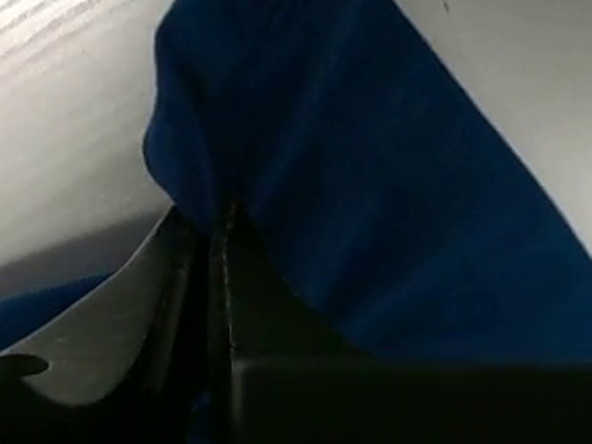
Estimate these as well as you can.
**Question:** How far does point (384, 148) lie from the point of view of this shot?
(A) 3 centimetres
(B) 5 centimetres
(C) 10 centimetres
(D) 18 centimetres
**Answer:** D

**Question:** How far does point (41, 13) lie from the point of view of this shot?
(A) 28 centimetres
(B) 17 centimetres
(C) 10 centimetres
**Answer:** B

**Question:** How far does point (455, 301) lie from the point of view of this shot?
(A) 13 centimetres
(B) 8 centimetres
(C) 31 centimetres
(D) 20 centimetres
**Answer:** D

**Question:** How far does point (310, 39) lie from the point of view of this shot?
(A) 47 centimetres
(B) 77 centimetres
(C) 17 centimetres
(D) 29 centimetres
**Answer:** C

